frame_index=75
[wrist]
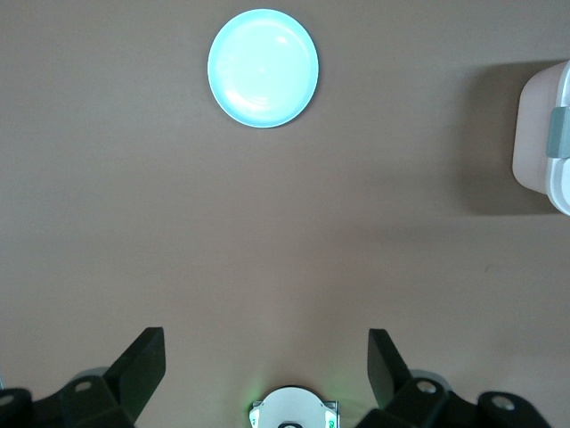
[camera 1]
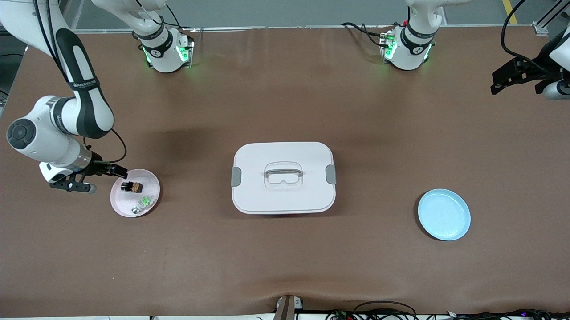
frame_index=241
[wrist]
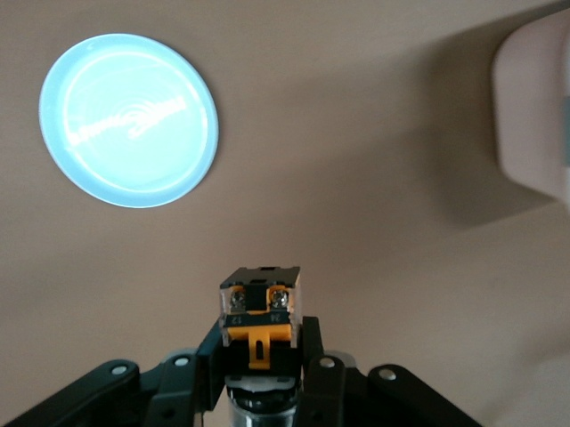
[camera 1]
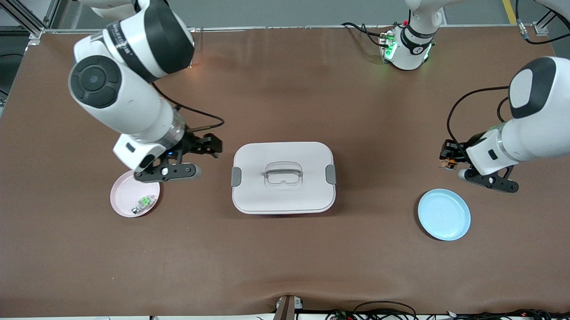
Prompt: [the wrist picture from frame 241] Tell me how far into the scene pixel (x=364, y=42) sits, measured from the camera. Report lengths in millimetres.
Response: 396 millimeters, roughly.

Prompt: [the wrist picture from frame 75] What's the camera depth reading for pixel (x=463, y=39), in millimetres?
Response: Maybe 560 millimeters.

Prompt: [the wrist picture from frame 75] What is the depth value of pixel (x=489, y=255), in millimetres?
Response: Around 646 millimeters.

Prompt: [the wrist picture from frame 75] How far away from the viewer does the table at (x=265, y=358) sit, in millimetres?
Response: I'd estimate 723 millimeters.

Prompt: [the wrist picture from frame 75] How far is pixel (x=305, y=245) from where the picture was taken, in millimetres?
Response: Maybe 658 millimeters.

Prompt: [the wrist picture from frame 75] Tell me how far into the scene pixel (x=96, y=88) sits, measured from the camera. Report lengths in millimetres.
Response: Depth: 607 millimeters.

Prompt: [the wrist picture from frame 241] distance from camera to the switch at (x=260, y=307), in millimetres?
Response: I'd estimate 129 millimeters.

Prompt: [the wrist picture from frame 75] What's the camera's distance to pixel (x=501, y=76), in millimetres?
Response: Estimated at 570 millimeters.

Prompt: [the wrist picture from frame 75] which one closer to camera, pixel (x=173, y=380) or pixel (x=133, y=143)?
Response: Pretty sure it's pixel (x=133, y=143).

